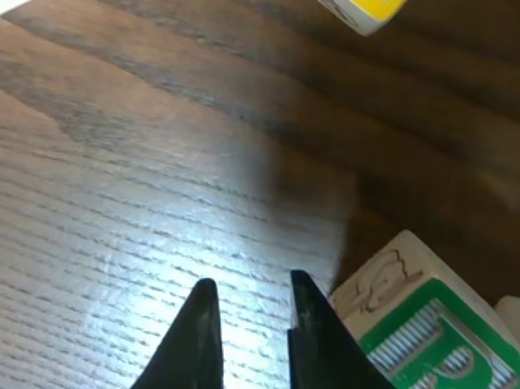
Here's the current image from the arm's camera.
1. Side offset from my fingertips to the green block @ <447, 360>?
40 mm to the right.
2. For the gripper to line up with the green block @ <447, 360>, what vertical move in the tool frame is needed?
7 mm down.
